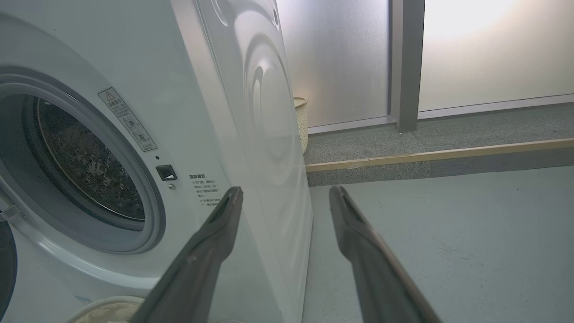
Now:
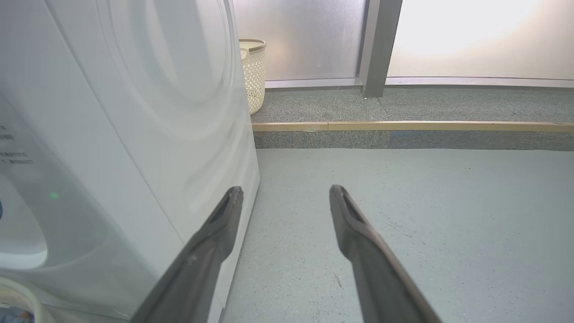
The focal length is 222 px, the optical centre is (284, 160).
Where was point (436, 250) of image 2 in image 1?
[495, 271]
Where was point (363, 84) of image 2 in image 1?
[396, 121]
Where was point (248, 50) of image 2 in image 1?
[295, 107]
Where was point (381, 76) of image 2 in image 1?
[412, 112]
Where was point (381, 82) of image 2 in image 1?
[413, 117]
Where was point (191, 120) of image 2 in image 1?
[278, 167]
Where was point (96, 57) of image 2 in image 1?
[247, 136]
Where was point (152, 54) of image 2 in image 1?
[263, 128]
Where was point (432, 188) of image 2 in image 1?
[482, 212]
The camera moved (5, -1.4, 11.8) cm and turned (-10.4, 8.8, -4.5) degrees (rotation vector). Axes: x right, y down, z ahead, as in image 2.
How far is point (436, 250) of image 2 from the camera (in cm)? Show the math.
Match in image 1: (495, 271)
Lens distortion: too large to triangulate
Depth ≈ 55.3 cm
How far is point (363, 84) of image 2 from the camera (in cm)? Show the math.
Match in image 1: (396, 121)
Lens distortion: small
With the camera's turn undone = (396, 121) rotated by (10.4, -8.8, 4.5) degrees = (364, 89)
Shift in y = 89 − 84 = 5 px, too small to triangulate
Depth ≈ 98.8 cm
